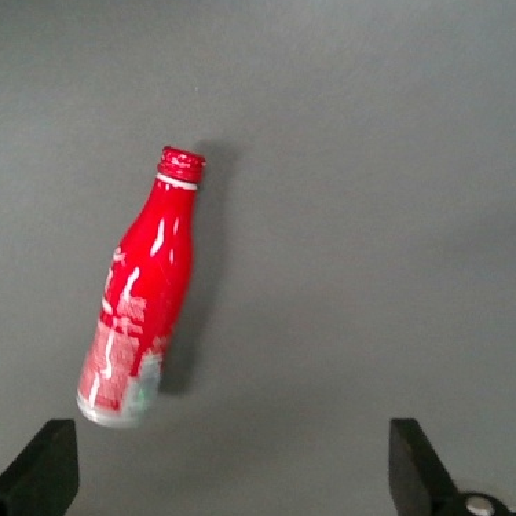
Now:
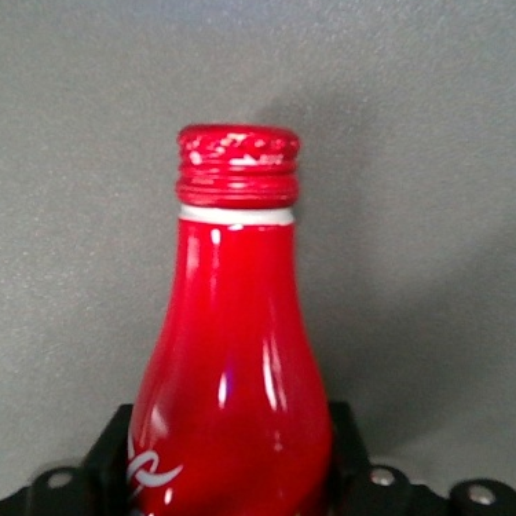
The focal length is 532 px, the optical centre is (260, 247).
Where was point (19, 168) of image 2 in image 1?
[98, 136]
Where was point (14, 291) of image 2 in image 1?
[82, 188]
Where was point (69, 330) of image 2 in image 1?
[103, 212]
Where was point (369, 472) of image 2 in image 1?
on the gripper
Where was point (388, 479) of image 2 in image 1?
on the gripper
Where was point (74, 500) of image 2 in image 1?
on the gripper
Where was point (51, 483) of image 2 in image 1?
on the gripper
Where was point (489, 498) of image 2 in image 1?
on the gripper
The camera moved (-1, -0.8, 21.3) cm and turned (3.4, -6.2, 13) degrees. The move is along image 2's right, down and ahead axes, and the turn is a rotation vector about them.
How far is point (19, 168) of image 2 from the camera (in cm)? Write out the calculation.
Same point in image 1: (98, 136)
Lens distortion: small
With the camera's turn undone = (98, 136) rotated by (-3.4, 6.2, -13) degrees = (143, 202)
Parallax in x = 143 − 19 = 124 px
Pixels from centre = 143 − 260 = -117 px
Depth = (focal length × move right − pixels from centre × move ahead) ÷ parallax = (532 × (-1) − (-117) × 21.3) ÷ 124 = (-532 − (-2492.1)) ÷ 124 = 1960.1 ÷ 124 = 15.8 cm
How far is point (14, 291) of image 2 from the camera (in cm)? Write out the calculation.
Same point in image 1: (82, 188)
Lens distortion: small
With the camera's turn undone = (82, 188) rotated by (-3.4, 6.2, -13) degrees = (139, 255)
Parallax in x = 139 − 14 = 125 px
Pixels from centre = 139 − 260 = -121 px
Depth = (focal length × move right − pixels from centre × move ahead) ÷ parallax = (532 × (-1) − (-121) × 21.3) ÷ 125 = (-532 − (-2577.3)) ÷ 125 = 2045.3 ÷ 125 = 16.4 cm
